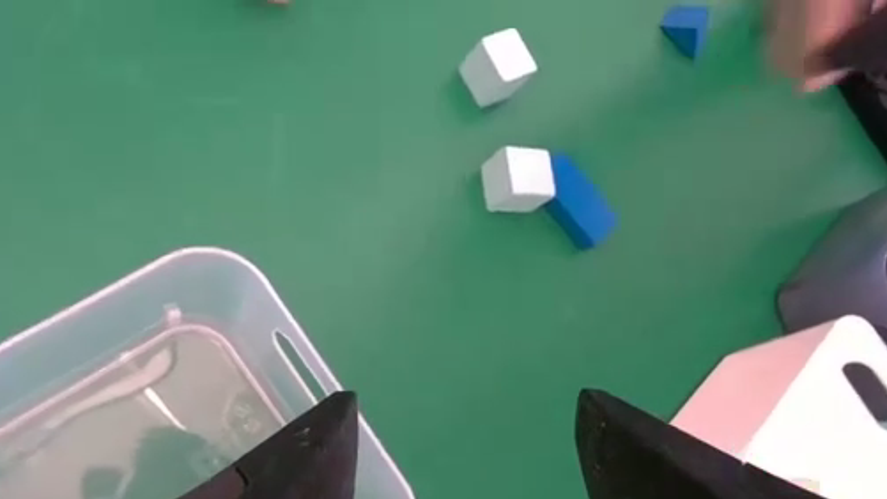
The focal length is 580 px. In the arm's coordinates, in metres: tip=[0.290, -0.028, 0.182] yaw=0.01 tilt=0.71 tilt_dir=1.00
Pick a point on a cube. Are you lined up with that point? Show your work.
Cube: at (498, 68)
Spot straight below the gripper: (273, 444)
Offset right in the picture ~ 0.113 m
Offset up in the picture ~ 0.216 m
Picture right, in the arm's axes = (cos(yaw), sin(yaw)) = (cos(0.01), sin(0.01)) = (1.000, 0.010)
Picture up, in the arm's axes = (-sin(yaw), cos(yaw)) = (-0.010, 1.000)
Move = offset right * picture right + offset up * picture up = 0.113 * (1.000, 0.010) + 0.216 * (-0.010, 1.000) = (0.111, 0.217) m
New position = tip + move = (0.290, -0.028) + (0.111, 0.217) = (0.401, 0.189) m
Length of the move = sqrt(0.111**2 + 0.217**2) = 0.244 m
Lined up (within 0.02 m)? 0.244 >= 0.02, so no
